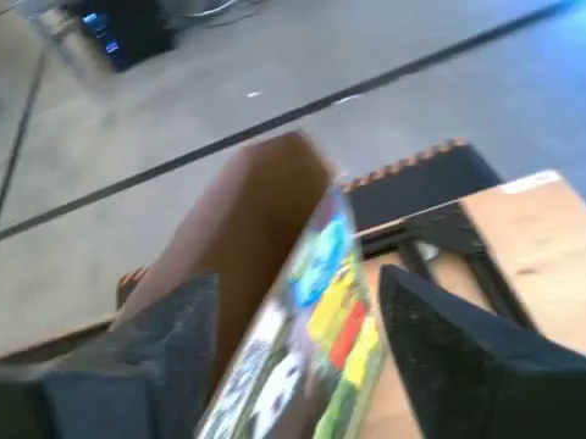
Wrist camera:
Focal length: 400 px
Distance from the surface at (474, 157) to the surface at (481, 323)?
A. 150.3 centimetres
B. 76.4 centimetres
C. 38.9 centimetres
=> A. 150.3 centimetres
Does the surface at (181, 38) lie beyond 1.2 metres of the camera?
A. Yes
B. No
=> A. Yes
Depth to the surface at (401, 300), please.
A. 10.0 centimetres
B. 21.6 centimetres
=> A. 10.0 centimetres
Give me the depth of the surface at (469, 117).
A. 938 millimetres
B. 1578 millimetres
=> B. 1578 millimetres
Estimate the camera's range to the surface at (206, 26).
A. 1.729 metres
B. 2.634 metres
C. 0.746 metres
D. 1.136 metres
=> B. 2.634 metres
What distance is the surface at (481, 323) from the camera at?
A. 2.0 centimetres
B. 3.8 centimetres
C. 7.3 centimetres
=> C. 7.3 centimetres
